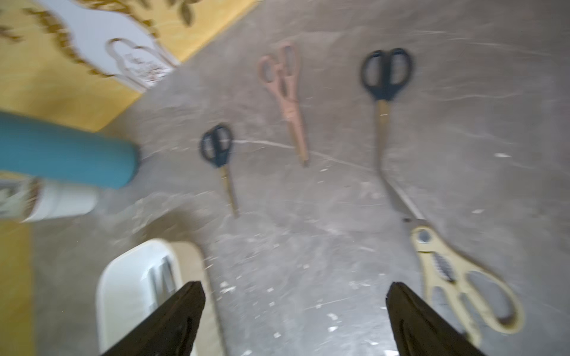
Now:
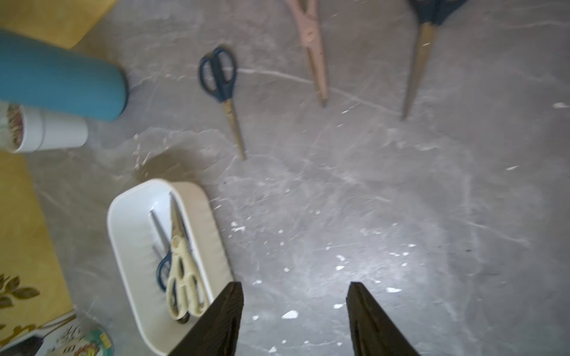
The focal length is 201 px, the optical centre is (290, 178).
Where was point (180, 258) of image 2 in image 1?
hidden
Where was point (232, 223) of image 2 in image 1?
[222, 284]
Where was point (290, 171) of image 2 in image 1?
[279, 226]
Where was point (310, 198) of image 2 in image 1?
[299, 252]
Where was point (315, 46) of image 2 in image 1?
[295, 120]
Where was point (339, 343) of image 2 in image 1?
out of view
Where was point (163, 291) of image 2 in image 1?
out of view
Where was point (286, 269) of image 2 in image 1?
[276, 334]
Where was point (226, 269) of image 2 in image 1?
[216, 339]
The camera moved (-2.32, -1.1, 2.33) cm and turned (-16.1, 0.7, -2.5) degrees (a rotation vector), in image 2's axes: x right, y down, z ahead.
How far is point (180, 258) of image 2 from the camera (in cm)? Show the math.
Match in image 1: hidden, so can't triangulate
Depth ≈ 33.0 cm
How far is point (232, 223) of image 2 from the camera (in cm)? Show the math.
Match in image 1: (222, 284)
Lens distortion: small, but non-square pixels can throw off triangulation
Depth ≈ 32.8 cm
